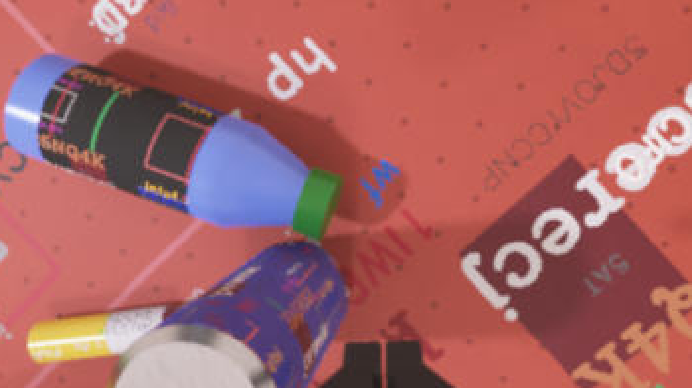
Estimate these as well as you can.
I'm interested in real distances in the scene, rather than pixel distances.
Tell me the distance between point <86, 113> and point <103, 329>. 0.11 m
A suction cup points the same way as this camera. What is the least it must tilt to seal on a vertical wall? 78 deg
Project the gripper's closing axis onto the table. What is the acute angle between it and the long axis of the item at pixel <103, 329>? 7 deg
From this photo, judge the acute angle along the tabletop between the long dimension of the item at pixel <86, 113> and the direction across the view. 19 deg
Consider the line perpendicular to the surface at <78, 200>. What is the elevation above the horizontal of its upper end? 90 deg
